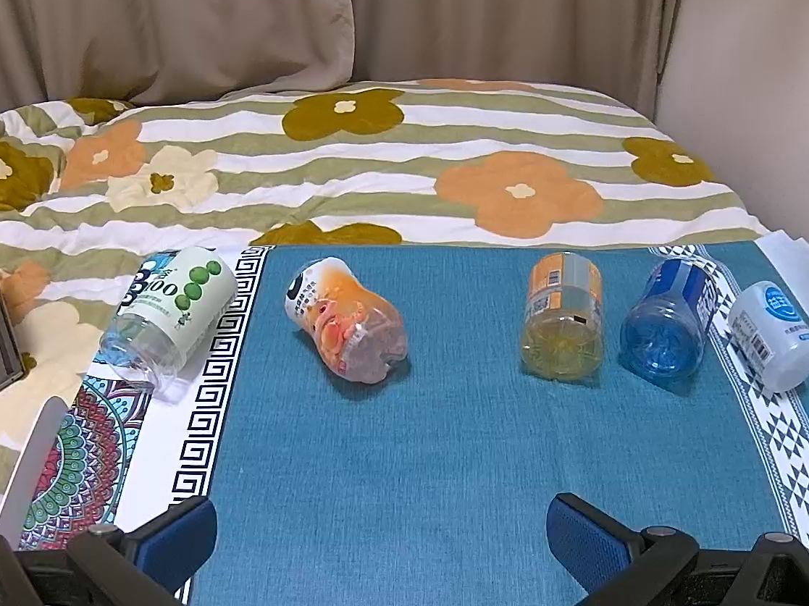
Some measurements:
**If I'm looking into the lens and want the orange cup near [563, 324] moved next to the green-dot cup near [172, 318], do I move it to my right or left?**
right

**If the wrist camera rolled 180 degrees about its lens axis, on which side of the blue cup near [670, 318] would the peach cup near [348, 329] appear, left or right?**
right

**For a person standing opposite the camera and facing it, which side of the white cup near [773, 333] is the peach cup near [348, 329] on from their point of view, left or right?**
right

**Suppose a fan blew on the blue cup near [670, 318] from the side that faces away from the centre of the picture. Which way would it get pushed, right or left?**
left

